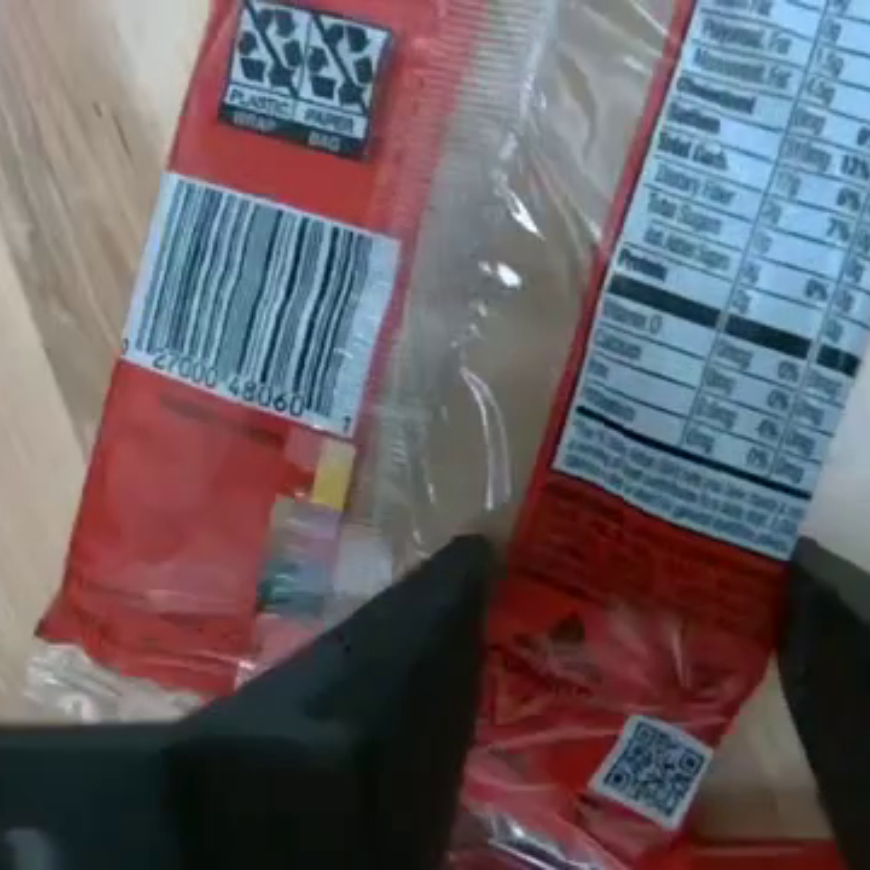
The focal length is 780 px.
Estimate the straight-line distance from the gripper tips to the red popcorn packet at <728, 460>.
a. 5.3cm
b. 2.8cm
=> b
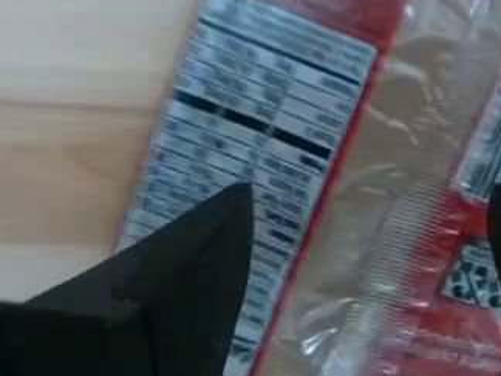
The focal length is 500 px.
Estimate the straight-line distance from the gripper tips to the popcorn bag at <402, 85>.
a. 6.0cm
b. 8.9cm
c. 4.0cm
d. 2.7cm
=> d
